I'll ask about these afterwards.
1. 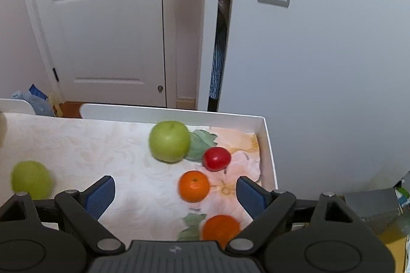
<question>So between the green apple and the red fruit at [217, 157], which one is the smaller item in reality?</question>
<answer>red fruit</answer>
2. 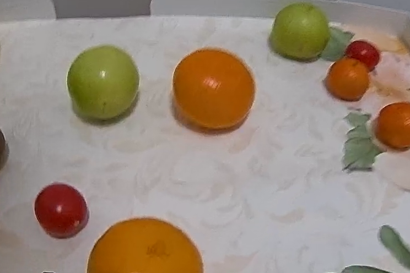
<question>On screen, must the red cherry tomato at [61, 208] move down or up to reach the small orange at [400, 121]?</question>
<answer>up</answer>
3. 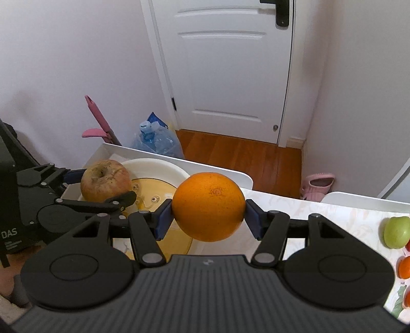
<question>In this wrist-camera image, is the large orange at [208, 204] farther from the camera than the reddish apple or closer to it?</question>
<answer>closer</answer>
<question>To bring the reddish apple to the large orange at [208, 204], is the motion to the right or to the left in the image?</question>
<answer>right</answer>
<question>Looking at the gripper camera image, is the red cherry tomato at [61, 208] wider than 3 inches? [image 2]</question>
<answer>no</answer>
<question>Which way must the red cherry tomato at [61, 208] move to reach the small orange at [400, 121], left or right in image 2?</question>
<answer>right</answer>
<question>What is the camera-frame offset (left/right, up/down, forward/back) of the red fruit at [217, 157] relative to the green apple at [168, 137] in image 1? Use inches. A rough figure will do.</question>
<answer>right by 2 / down by 1 / forward by 0</answer>
